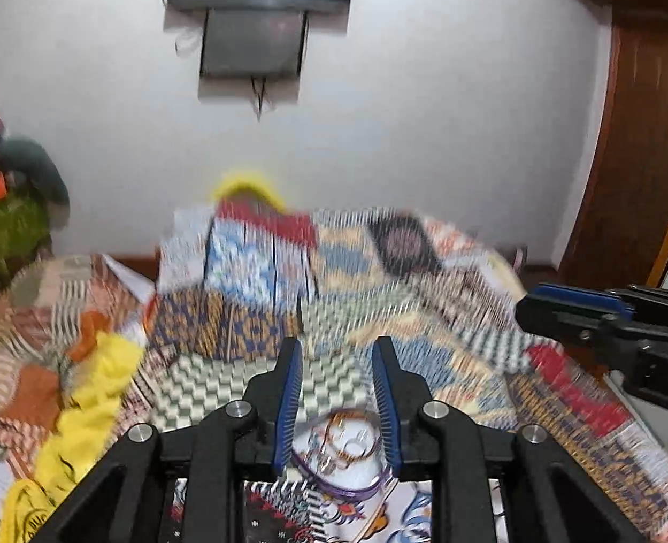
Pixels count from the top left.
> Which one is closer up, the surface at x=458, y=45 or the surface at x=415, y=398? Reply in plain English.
Going with the surface at x=415, y=398.
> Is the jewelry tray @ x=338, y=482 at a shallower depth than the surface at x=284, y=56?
Yes
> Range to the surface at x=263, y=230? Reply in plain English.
Its depth is about 68.0 centimeters.
